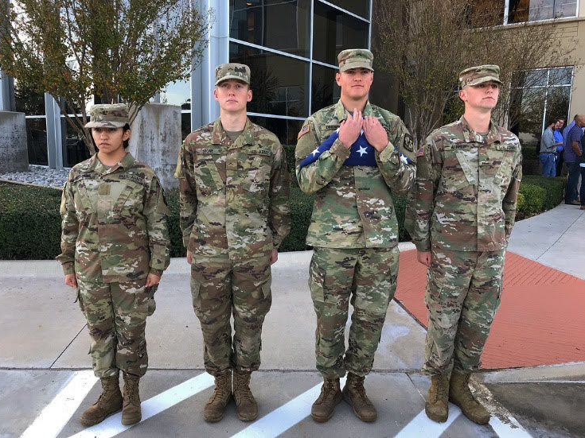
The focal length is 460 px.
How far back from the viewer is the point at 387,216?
2711 mm

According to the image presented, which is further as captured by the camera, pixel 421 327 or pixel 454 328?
pixel 421 327

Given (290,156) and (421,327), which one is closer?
(421,327)

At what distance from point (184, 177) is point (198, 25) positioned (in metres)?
5.17

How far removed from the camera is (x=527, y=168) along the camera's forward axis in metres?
13.9

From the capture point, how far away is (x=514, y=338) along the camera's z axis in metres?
3.85

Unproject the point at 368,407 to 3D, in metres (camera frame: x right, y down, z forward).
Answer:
(0.47, 1.15, 2.80)

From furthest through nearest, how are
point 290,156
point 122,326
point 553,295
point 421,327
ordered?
point 290,156 → point 553,295 → point 421,327 → point 122,326

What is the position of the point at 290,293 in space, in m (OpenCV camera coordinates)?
(-0.03, 0.79, 4.87)

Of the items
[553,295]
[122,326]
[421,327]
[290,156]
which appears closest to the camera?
[122,326]

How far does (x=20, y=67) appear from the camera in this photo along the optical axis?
6.21 meters

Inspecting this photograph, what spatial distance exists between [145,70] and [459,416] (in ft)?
19.7

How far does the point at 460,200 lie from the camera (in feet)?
9.14

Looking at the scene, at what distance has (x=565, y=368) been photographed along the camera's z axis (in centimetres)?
341

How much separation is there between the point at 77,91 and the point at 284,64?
19.7 feet

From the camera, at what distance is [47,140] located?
535 inches

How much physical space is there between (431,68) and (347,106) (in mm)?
6457

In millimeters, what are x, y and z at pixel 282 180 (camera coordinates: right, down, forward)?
(-60, -244, 2873)

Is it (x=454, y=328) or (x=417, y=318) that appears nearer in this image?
(x=454, y=328)

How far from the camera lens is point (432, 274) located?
2900mm

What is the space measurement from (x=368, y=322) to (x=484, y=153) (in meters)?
1.23

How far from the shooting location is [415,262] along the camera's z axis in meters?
5.92

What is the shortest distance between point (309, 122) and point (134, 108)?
547 cm
